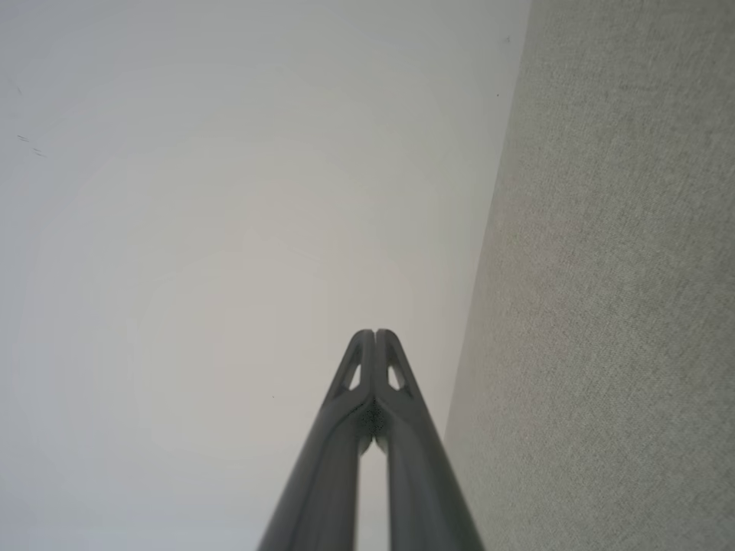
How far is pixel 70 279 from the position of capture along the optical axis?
59.4 cm

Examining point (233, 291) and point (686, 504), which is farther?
point (233, 291)

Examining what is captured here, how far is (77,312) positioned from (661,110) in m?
0.766

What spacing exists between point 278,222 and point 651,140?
0.504 m

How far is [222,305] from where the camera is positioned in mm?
632

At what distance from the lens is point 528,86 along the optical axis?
0.283 meters

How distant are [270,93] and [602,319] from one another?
0.485 meters

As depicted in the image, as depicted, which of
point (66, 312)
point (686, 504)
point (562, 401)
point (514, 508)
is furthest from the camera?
point (66, 312)

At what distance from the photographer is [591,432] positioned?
0.653ft

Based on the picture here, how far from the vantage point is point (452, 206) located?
0.602 meters

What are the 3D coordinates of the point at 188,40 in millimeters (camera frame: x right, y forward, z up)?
(-225, 472, 296)

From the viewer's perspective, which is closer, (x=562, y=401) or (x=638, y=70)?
(x=638, y=70)

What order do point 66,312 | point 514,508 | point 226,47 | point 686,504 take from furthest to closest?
point 66,312
point 226,47
point 514,508
point 686,504

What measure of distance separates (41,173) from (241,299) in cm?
32.4

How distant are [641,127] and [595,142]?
0.107 ft

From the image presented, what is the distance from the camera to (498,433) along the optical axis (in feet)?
1.045

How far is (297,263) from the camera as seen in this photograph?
0.624 m

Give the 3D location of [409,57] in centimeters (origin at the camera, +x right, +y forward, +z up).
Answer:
(5.5, 50.1, 28.9)

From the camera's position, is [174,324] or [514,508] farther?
[174,324]

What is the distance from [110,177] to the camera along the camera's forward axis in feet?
1.758

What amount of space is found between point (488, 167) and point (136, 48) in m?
0.499

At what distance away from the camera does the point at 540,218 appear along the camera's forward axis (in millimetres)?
253

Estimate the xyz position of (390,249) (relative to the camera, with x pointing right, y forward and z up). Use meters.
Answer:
(0.038, 0.625, 0.043)
